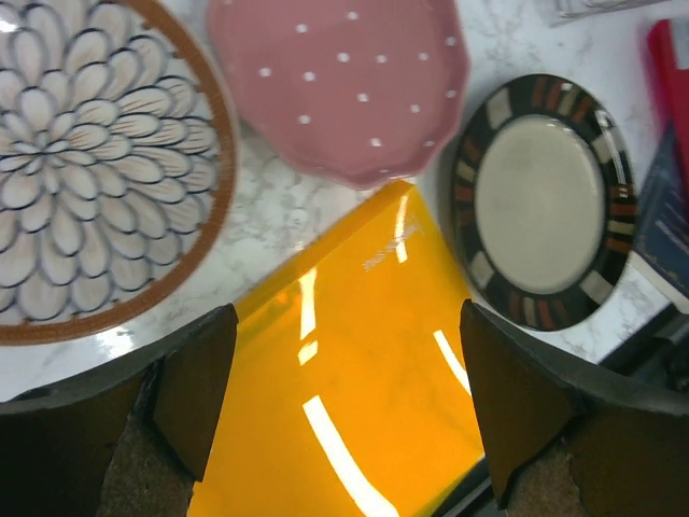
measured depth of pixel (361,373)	32.1 centimetres
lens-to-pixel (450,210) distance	35.2 centimetres
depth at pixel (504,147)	36.3 centimetres
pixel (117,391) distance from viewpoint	7.4 centimetres
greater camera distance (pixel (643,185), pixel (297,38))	Pixel (643,185)
